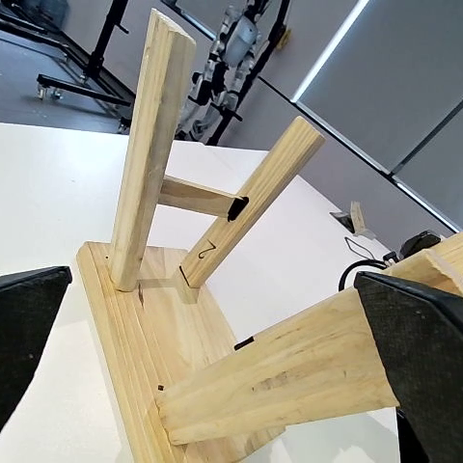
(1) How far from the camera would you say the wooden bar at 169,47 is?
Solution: around 16.3 cm
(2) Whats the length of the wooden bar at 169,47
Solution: around 21.2 cm
